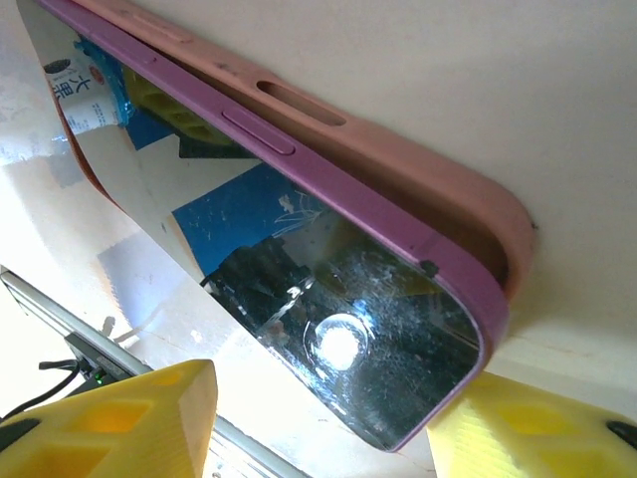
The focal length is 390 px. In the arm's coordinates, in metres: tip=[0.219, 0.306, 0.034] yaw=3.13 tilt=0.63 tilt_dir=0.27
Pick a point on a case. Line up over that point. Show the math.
Case: pixel (398, 169)
Going straight down, the gripper lands at: (370, 319)
Offset right in the picture ≈ 0.006 m
Offset up in the picture ≈ 0.051 m
Picture right, in the arm's axes = (cos(yaw), sin(yaw)) = (cos(3.13), sin(3.13)) = (-1.000, 0.012)
Picture up, in the arm's axes = (-sin(yaw), cos(yaw)) = (-0.012, -1.000)
Move = offset right × picture right + offset up × picture up = 0.006 × (-1.000, 0.012) + 0.051 × (-0.012, -1.000) = (-0.007, -0.051) m
Target = tip + move = (0.219, 0.306) + (-0.007, -0.051) = (0.212, 0.255) m
Distance to move = √((-0.007)² + (-0.051)²) = 0.051 m
Lined up to begin with (within 0.02 m)? 0.051 ≥ 0.02, so no
